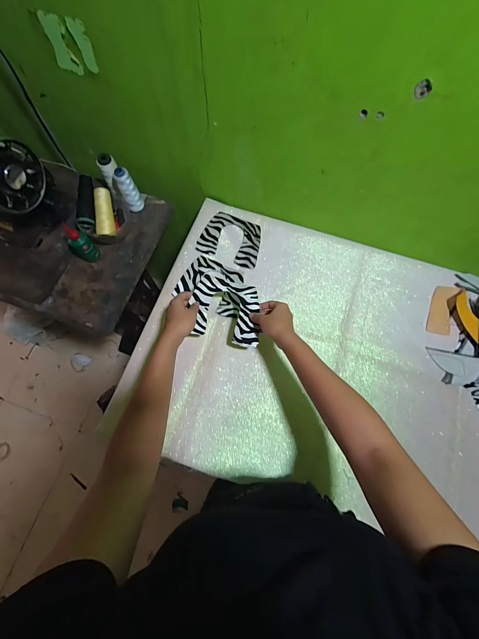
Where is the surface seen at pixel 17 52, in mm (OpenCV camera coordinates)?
(-432, -520, 535)

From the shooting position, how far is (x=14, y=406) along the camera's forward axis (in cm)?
129.2

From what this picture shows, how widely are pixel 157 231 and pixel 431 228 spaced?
647mm

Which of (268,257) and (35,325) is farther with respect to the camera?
(35,325)

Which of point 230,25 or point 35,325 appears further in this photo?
point 35,325

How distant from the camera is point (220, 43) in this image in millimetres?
411

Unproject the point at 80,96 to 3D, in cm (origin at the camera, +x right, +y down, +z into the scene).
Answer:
(-34.3, -48.2, 59.4)

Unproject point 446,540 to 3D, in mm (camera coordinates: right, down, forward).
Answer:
(170, 182, 226)

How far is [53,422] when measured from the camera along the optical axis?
49.97 inches

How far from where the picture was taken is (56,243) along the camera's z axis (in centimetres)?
66.8

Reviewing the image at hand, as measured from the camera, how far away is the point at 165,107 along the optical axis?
21.69 inches

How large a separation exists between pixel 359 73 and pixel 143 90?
40.4cm

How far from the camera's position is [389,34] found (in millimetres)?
344

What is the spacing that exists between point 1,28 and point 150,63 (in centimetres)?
28.4

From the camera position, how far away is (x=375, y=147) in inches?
18.47

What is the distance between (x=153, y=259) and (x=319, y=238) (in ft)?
2.36

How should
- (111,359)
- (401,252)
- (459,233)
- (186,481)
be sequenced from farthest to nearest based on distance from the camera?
(111,359), (186,481), (401,252), (459,233)

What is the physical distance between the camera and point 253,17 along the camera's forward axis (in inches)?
14.55

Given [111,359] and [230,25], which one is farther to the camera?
[111,359]

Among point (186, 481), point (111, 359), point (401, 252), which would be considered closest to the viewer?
point (401, 252)

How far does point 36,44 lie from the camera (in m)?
0.52

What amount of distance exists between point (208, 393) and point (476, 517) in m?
0.55

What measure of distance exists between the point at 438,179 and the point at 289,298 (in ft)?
1.14
